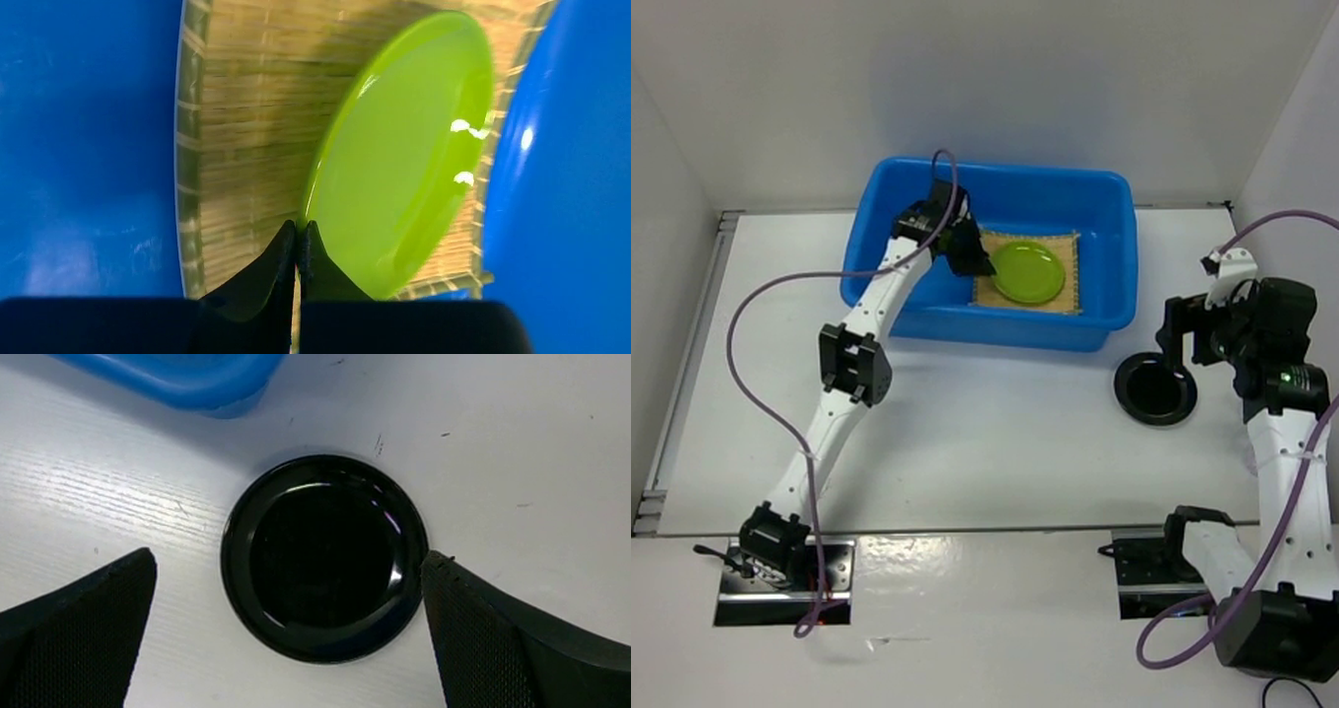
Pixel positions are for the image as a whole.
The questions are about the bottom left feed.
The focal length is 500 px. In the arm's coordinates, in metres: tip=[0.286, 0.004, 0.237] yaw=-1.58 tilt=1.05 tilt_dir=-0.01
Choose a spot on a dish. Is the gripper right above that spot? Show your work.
Dish: at (323, 557)
Where the gripper would land: (300, 574)
Gap right in the picture ≈ 0.017 m
Gap up in the picture ≈ 0.012 m
Picture right, in the arm's axes = (cos(yaw), sin(yaw)) = (cos(-1.58), sin(-1.58)) = (-0.009, -1.000)
Picture up, in the arm's axes = (-sin(yaw), cos(yaw)) = (1.000, -0.009)
Move = gap right * picture right + gap up * picture up = 0.017 * (-0.009, -1.000) + 0.012 * (1.000, -0.009) = (0.012, -0.017) m
New position = tip + move = (0.286, 0.004) + (0.012, -0.017) = (0.298, -0.013) m
Length of the move = sqrt(0.012^2 + (-0.017)^2) = 0.021 m
Lined up (within 0.02 m)? 0.021 >= 0.02, so no
